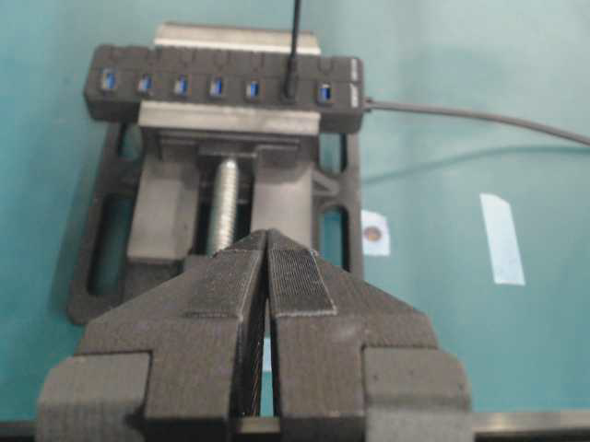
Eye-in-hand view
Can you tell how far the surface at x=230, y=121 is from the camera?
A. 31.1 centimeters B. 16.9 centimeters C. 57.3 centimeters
A.
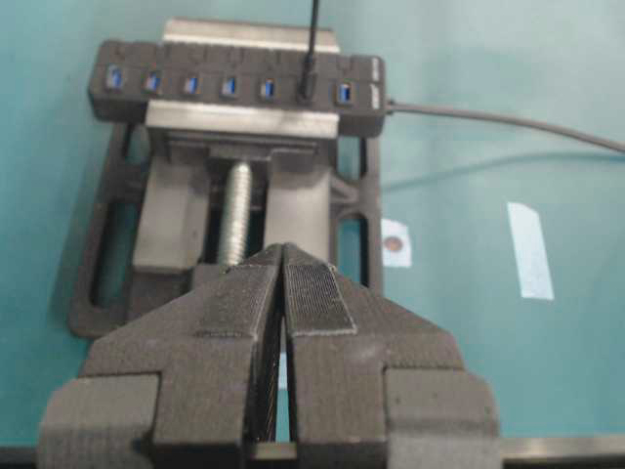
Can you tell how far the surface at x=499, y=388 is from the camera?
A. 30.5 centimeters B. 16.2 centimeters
A.
